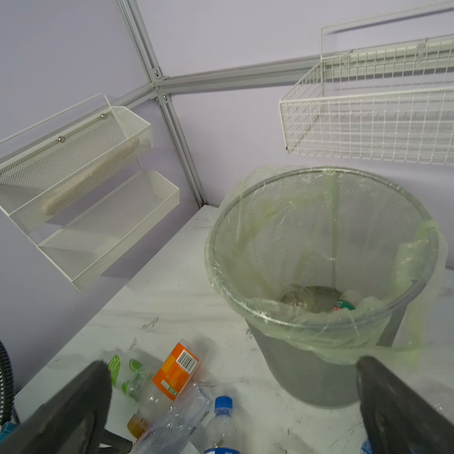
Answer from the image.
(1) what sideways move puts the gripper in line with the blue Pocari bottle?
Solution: 1.3 centimeters to the left
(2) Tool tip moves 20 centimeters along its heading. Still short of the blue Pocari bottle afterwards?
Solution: no
